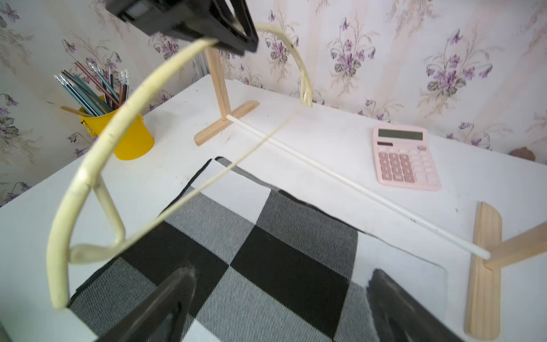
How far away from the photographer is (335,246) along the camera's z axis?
31.4cm

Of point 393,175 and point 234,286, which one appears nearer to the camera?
point 234,286

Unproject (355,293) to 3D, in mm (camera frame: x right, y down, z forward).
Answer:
(113, 164, 272)

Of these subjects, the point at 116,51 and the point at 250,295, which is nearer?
the point at 250,295

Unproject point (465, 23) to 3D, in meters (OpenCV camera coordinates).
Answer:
(0.385, -0.277, 0.387)

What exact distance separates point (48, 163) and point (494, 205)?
98.9cm

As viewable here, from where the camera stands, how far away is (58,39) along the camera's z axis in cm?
42.8

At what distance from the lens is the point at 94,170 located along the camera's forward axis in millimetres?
108

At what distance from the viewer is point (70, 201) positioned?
10.3 cm

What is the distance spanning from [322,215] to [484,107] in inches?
18.27

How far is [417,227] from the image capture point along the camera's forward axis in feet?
1.117

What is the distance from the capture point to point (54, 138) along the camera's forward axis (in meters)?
0.472

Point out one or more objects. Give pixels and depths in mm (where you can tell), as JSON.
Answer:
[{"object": "scarf", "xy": [267, 252], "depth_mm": 313}, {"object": "hanger", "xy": [118, 118]}]

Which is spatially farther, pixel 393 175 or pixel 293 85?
pixel 293 85

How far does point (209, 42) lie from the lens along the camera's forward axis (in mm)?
159

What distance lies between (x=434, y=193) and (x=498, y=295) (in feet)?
0.554

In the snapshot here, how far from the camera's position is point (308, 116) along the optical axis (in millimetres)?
564

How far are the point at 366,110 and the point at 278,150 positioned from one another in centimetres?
30.8
